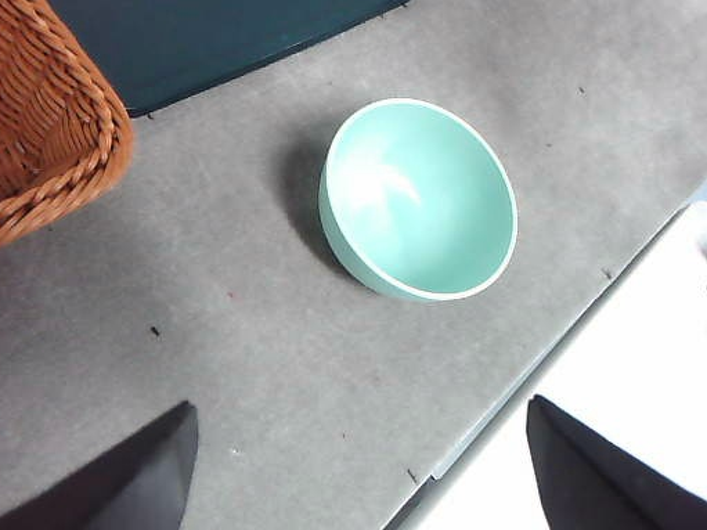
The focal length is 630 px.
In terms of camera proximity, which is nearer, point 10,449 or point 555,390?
point 10,449

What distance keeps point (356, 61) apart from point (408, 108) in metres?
0.076

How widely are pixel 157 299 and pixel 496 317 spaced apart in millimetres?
212

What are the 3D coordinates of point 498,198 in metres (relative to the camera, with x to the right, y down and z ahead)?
(0.089, -0.041, 0.382)

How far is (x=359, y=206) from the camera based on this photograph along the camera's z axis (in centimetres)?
39.3

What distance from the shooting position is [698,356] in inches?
18.47

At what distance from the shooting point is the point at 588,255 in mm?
460

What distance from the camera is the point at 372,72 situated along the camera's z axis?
1.418 feet

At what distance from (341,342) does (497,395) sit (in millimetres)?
108

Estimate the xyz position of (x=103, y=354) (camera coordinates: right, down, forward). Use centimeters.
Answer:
(-12.0, 4.3, 30.5)

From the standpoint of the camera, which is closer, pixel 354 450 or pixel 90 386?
pixel 90 386

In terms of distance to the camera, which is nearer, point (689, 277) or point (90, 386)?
point (90, 386)

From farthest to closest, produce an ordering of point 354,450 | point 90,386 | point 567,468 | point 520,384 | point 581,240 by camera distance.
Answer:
point 581,240
point 520,384
point 354,450
point 90,386
point 567,468

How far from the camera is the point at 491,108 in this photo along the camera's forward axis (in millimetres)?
468

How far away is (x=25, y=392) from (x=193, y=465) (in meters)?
0.205

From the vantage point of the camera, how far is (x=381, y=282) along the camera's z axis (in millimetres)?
342

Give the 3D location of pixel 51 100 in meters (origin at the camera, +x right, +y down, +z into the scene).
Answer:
(-0.138, -0.075, 0.291)

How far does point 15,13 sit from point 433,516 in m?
0.322

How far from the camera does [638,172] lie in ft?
1.686

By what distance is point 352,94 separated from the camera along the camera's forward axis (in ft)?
1.374

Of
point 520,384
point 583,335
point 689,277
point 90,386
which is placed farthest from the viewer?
point 689,277

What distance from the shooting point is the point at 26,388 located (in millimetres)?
288

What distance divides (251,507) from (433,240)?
0.619ft
